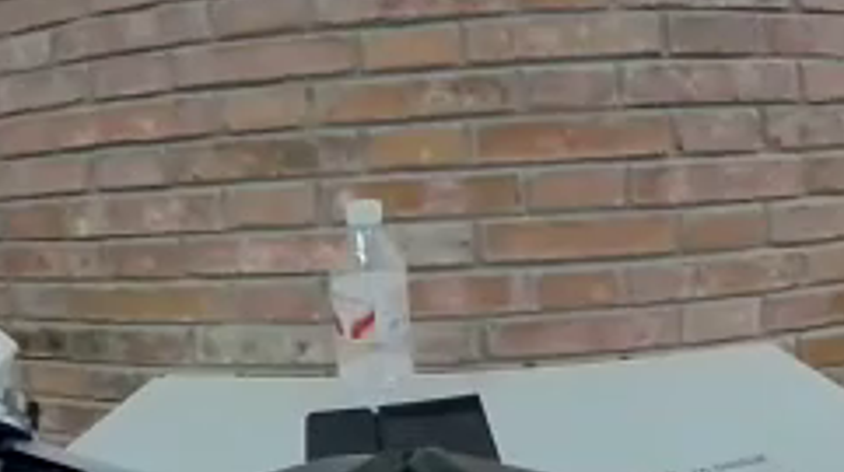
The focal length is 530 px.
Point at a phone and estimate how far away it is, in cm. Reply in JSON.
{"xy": [404, 431], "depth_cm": 32.7}
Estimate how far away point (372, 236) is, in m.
0.48
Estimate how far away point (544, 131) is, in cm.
61.0
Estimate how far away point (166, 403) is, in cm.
57.8
